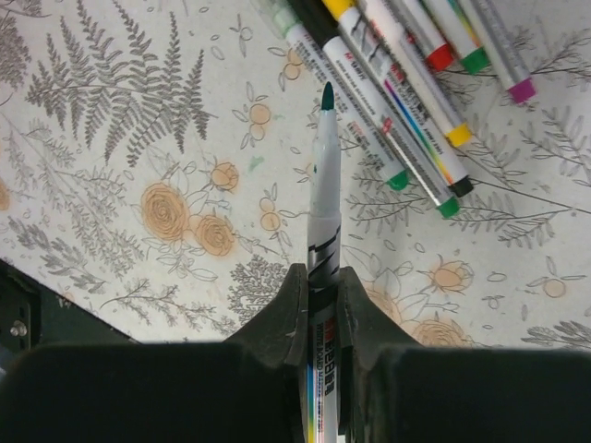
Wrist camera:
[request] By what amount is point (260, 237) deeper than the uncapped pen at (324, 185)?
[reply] It's 0.114 metres farther away.
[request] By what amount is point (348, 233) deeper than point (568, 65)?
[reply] It's 0.062 metres farther away.
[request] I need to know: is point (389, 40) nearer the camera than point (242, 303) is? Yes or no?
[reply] Yes
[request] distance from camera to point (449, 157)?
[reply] 0.176 metres.
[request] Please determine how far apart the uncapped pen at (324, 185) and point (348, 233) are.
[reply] About 0.091 metres, straight-line.
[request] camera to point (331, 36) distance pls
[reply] 0.186 metres, roughly.
